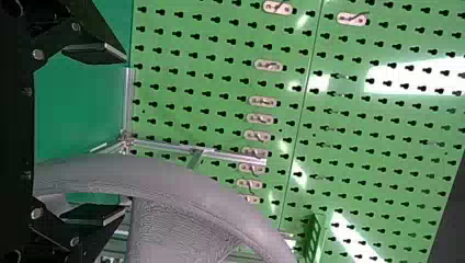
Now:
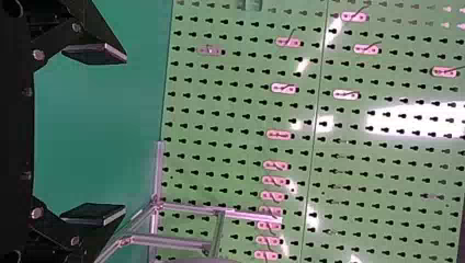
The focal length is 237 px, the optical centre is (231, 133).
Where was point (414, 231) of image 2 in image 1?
[406, 179]
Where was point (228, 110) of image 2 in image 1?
[210, 32]
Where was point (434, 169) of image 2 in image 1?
[440, 113]
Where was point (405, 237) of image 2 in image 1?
[395, 184]
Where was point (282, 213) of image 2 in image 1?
[267, 155]
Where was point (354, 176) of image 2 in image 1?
[350, 119]
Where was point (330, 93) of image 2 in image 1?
[333, 17]
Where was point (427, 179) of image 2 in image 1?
[429, 124]
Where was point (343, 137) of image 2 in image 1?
[343, 72]
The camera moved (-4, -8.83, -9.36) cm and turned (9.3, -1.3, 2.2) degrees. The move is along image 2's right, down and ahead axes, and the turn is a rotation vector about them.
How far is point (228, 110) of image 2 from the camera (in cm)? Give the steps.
Same point in image 1: (210, 32)
Lens distortion: small
With the camera's turn undone = (210, 32) rotated by (-9.3, 1.3, -2.2) degrees = (213, 76)
Parallax in y = 76 - 110 = -34 px
Pixels from centre = 76 - 133 = -57 px
Depth = (focal length * move down - pixels from centre * move ahead) / parallax = (237 * (-8.83) - (-57) * (-9.36)) / (-34) = (-2092.71 - 533.52) / (-34) = -2626.23 / (-34) = 77.2 cm
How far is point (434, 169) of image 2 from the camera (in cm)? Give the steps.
Same point in image 1: (440, 113)
Lens distortion: small
With the camera's turn undone = (440, 113) rotated by (-9.3, 1.3, -2.2) degrees = (449, 143)
Parallax in y = 143 - 169 = -26 px
Pixels from centre = 143 - 133 = 10 px
Depth = (focal length * move down - pixels from centre * move ahead) / parallax = (237 * (-8.83) - 10 * (-9.36)) / (-26) = (-2092.71 - (-93.6)) / (-26) = -1999.11 / (-26) = 76.9 cm
